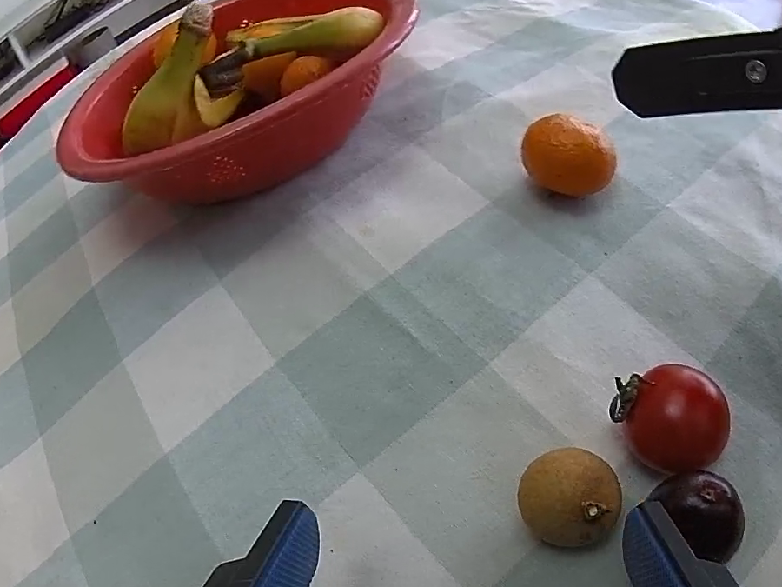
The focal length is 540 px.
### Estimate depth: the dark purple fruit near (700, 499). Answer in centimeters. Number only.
12.3

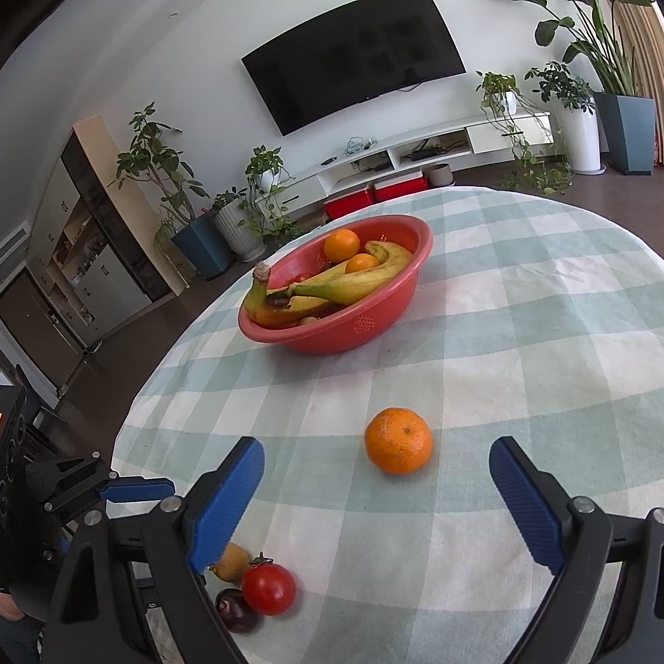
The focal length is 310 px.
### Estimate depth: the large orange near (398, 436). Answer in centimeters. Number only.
15.9

